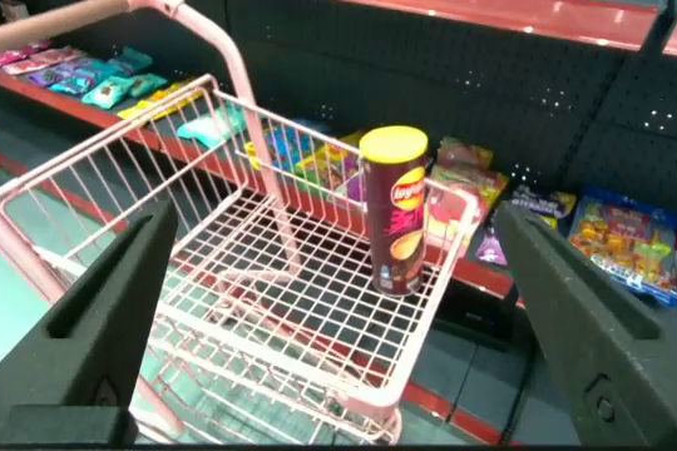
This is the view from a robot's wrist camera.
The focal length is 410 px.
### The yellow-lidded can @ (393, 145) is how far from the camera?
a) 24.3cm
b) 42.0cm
b) 42.0cm

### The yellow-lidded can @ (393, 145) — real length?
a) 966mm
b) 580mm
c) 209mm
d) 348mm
c) 209mm

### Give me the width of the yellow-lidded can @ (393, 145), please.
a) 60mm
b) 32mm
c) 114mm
a) 60mm

